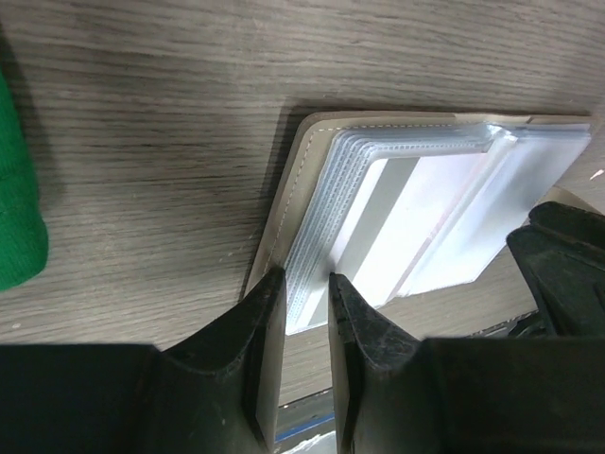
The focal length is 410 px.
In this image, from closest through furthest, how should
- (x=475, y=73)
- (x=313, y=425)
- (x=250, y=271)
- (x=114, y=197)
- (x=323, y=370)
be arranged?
(x=114, y=197)
(x=475, y=73)
(x=250, y=271)
(x=323, y=370)
(x=313, y=425)

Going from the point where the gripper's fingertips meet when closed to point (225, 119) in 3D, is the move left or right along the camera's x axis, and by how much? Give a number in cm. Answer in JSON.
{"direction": "left", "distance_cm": 2.0}

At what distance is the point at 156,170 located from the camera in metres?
0.102

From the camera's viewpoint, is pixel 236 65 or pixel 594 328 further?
pixel 594 328

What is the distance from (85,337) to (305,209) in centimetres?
8.4

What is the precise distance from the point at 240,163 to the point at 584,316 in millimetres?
144

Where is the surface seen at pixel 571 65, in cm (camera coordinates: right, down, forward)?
(9.9, -5.9, 14.7)

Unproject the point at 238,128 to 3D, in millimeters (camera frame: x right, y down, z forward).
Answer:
(-16, -25, 104)

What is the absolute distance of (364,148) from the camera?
0.364 feet

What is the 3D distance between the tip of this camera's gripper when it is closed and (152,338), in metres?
0.061

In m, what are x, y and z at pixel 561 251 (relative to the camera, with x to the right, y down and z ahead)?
(0.100, 0.009, 0.154)

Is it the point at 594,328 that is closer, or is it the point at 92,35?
the point at 92,35

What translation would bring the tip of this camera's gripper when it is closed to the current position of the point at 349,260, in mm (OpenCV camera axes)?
(16, -7, -3)

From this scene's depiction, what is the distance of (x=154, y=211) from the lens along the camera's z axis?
0.111 m

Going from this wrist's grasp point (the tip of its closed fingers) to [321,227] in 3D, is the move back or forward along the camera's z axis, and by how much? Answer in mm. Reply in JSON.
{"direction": "back", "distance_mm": 21}

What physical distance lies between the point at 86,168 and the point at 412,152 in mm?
86

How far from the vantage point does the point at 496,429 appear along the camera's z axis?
0.029 m

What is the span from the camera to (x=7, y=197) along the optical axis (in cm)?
7.5

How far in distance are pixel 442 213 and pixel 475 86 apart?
0.046m

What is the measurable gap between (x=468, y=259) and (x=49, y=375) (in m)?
0.198

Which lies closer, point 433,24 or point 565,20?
point 433,24

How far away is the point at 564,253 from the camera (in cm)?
15.4

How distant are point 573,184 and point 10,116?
260 mm

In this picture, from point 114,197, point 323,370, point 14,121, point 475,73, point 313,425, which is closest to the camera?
point 14,121

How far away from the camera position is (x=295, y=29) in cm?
9.2

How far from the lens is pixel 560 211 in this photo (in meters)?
0.180

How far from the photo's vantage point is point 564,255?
15.4 cm
